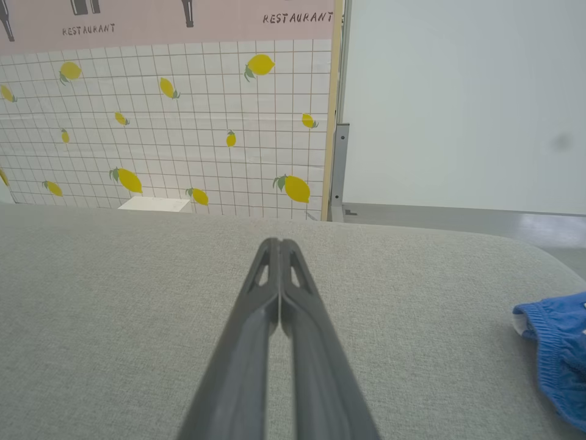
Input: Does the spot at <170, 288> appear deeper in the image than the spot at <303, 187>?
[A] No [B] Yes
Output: [A] No
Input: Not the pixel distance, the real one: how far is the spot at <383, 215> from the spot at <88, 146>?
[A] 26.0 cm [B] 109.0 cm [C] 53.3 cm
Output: [B] 109.0 cm
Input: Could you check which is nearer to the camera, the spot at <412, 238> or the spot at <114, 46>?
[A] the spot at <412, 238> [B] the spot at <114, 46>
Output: [A] the spot at <412, 238>
